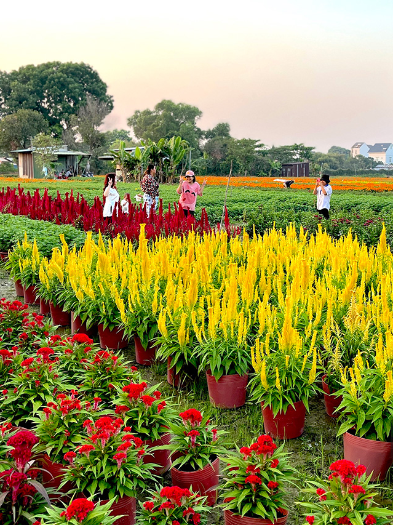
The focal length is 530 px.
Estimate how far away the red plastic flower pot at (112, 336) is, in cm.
494.5
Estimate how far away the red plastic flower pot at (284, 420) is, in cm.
341.4
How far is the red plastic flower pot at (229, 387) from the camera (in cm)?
379.3
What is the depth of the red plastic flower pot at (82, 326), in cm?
533.2
